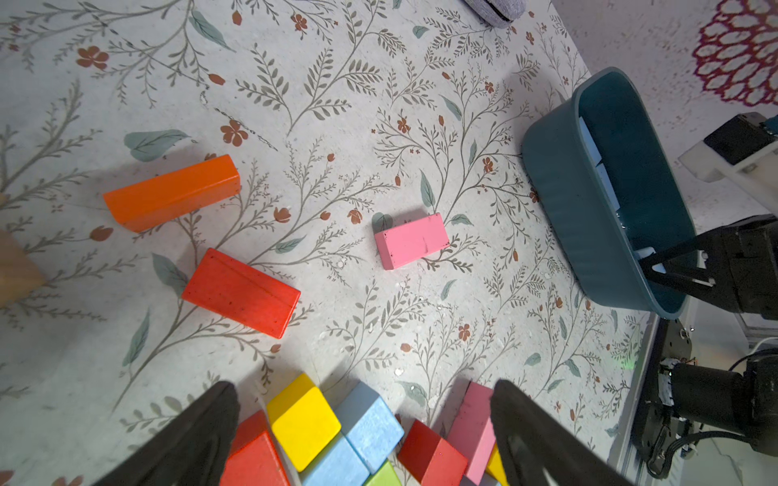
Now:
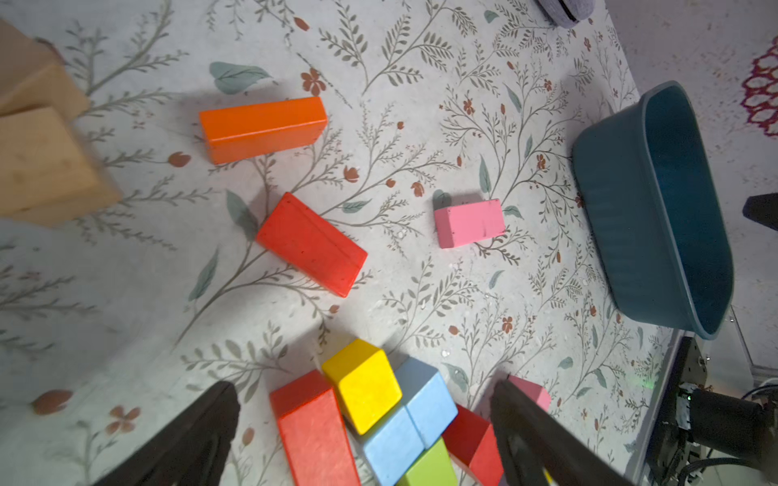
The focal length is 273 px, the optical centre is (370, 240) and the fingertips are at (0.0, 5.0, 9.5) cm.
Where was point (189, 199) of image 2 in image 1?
[114, 269]
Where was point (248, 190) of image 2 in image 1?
[175, 250]
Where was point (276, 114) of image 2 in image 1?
[184, 181]
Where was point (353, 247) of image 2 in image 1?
[285, 288]
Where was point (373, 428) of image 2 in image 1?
[313, 463]
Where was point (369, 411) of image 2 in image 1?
[307, 448]
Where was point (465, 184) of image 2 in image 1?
[406, 202]
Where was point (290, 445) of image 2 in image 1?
out of view
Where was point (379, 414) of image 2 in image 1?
[317, 449]
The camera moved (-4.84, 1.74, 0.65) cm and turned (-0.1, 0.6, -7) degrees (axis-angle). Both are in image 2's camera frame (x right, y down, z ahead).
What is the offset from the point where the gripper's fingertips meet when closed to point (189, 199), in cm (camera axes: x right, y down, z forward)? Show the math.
Same point in image 1: (114, 269)
Lens distortion: small
With the camera's turn undone = (114, 269) rotated by (0.1, -0.6, 7) degrees = (107, 237)
Parallax in x = 107 − 189 = -82 px
Pixels from centre = 107 − 370 = -263 px
Depth = (focal length × move right − pixels from centre × move ahead) ÷ parallax = (273 × (-4.84) − (-263) × 0.65) ÷ (-82) = (-1321.32 − (-170.95)) ÷ (-82) = -1150.37 ÷ (-82) = 14.0 cm
Right of the camera = (x − centre x) × depth ÷ focal length = (189 − 370) × 14.0 ÷ 273 = -9.3 cm
Down from the camera = (y − centre y) × depth ÷ focal length = (199 − 240) × 14.0 ÷ 273 = -2.1 cm
Offset = (right, down, depth) − fingertips = (-9.3, -2.1, 14.0) − (0.0, 5.0, 9.5) = (-9.3, -7.1, 4.5) cm
Between the fingers? no
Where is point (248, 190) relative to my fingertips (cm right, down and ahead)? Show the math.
Same point in image 1: (175, 250)
Lens distortion: small
With the camera's turn undone = (175, 250) rotated by (0.1, -0.6, 7) degrees = (171, 225)
Parallax in x = 171 − 248 = -77 px
Pixels from centre = 171 − 370 = -199 px
Depth = (focal length × move right − pixels from centre × move ahead) ÷ parallax = (273 × (-4.84) − (-199) × 0.65) ÷ (-77) = (-1321.32 − (-129.35)) ÷ (-77) = -1191.97 ÷ (-77) = 15.5 cm
Right of the camera = (x − centre x) × depth ÷ focal length = (248 − 370) × 15.5 ÷ 273 = -6.9 cm
Down from the camera = (y − centre y) × depth ÷ focal length = (190 − 240) × 15.5 ÷ 273 = -2.8 cm
Offset = (right, down, depth) − fingertips = (-6.9, -2.8, 15.5) − (0.0, 5.0, 9.5) = (-6.9, -7.8, 6.0) cm
Between the fingers? no
